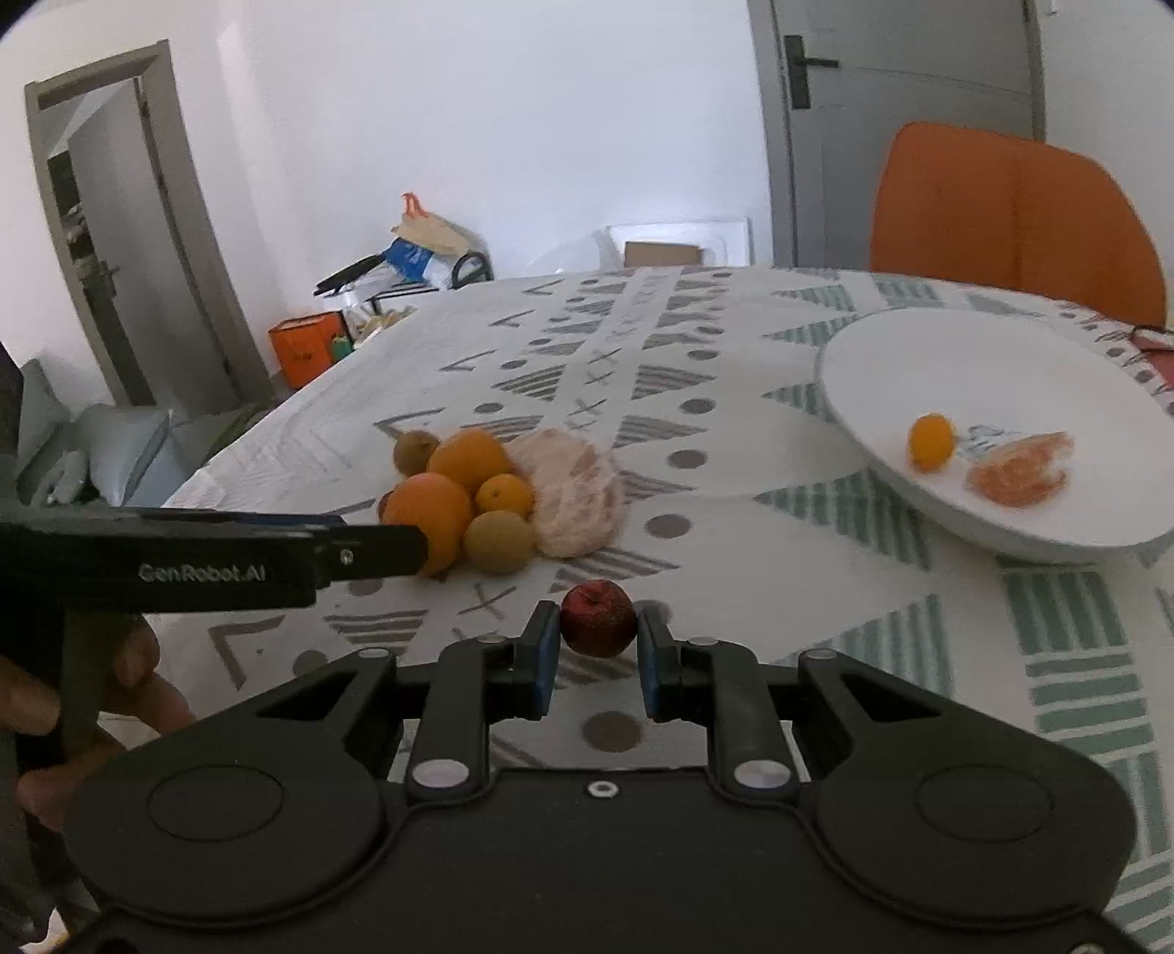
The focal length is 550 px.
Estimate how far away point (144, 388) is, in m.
2.21
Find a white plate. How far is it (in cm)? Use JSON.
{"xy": [988, 372], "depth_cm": 25.6}
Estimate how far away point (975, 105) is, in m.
1.00
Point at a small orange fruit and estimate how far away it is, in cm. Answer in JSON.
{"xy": [503, 492], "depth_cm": 23.2}
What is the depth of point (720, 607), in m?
0.19
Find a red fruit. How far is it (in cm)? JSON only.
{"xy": [596, 617], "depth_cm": 13.2}
